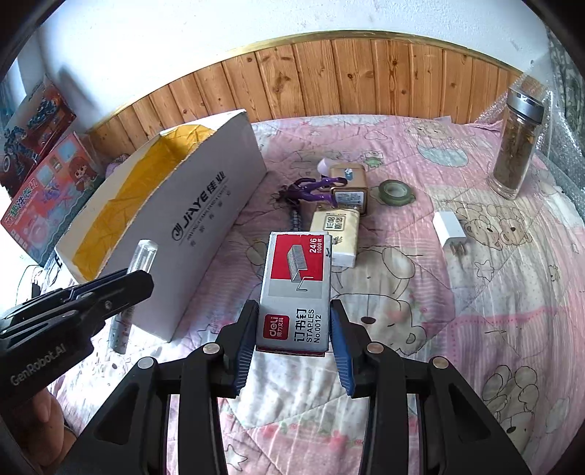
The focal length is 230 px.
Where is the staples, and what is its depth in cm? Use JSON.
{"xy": [294, 289], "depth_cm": 11.7}
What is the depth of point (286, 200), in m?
0.311
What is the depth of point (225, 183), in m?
0.265
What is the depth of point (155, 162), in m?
0.366
